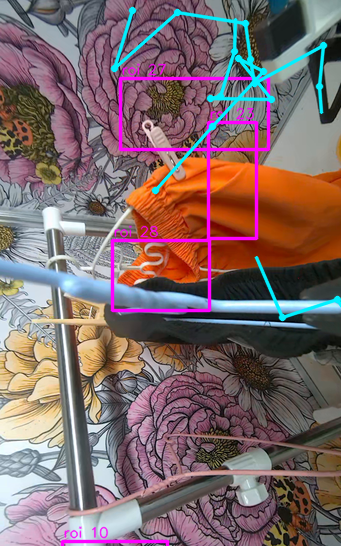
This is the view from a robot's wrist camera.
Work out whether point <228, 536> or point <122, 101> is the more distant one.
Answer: The farther one is point <122, 101>.
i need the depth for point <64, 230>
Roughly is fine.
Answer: Close to 16 inches.
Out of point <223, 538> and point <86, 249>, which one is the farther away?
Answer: Point <86, 249> is further.
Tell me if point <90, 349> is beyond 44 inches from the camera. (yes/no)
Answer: No
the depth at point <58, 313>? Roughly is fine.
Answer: It's roughly 13 inches from the lens.
